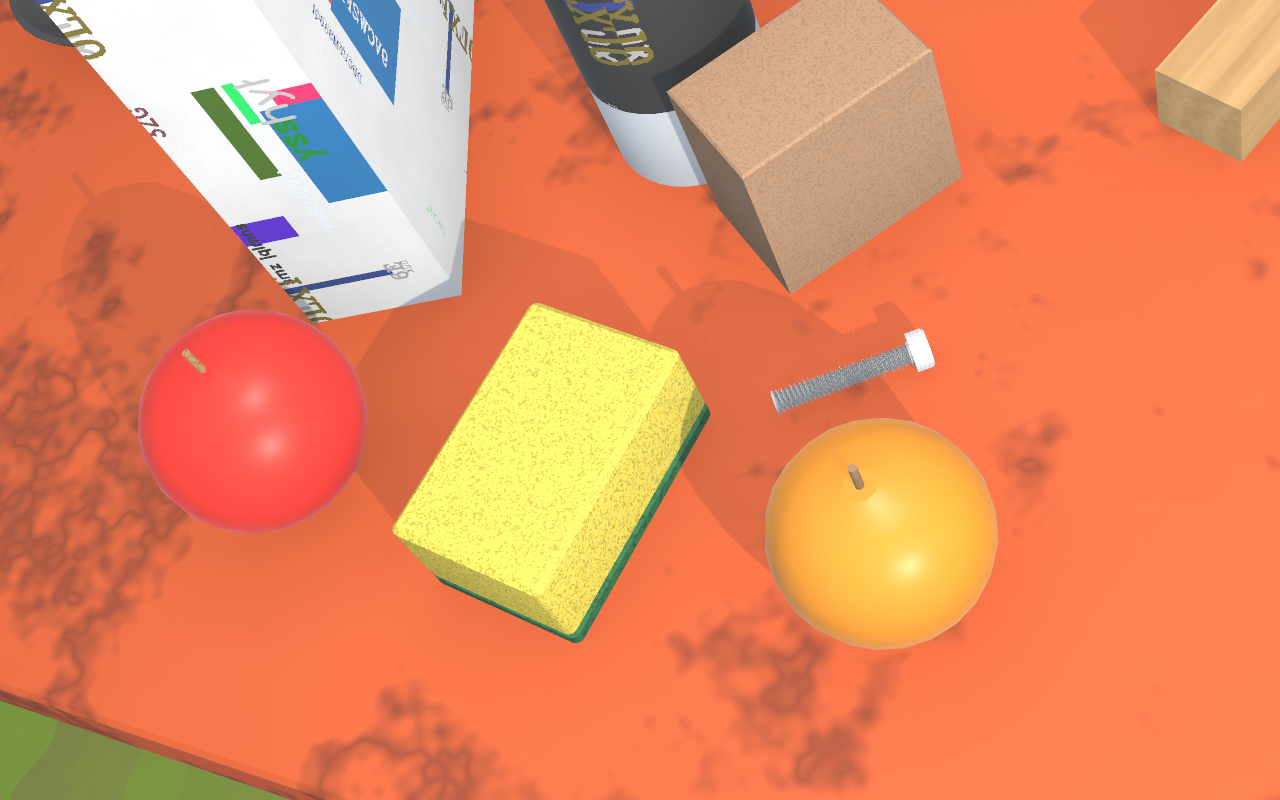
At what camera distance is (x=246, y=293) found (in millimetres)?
633

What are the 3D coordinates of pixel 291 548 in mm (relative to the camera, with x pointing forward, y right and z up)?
(571, -114, -48)

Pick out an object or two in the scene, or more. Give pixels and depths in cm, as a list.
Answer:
- bolt [858, 372]: 53.0 cm

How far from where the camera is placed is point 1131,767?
45.7 cm

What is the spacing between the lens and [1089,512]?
0.49 metres

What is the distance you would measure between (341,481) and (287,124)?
112 millimetres

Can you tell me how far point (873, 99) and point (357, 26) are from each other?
164mm

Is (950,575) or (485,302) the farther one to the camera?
(485,302)

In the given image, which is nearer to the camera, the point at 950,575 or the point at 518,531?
the point at 950,575

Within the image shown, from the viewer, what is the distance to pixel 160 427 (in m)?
0.53

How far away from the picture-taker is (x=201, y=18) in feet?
1.59

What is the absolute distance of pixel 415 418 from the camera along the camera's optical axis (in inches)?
22.93

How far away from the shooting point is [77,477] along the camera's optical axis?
0.61 metres

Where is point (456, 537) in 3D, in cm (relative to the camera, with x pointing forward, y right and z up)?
(50.8, -5.3, -4.0)

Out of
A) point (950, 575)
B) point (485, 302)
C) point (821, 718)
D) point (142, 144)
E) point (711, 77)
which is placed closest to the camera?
point (950, 575)

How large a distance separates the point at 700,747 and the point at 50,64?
42.5 cm

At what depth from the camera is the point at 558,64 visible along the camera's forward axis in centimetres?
64.3

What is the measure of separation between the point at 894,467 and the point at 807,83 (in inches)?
5.08
